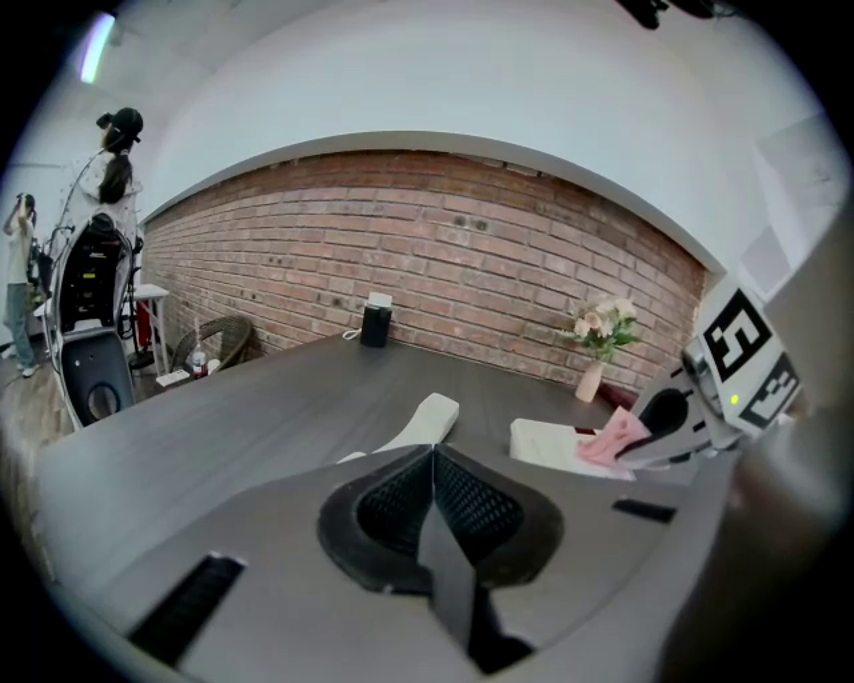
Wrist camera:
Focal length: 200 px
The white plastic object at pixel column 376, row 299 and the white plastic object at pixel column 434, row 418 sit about 0.418 m from each other.
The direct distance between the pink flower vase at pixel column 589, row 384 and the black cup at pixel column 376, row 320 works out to 0.665 m.
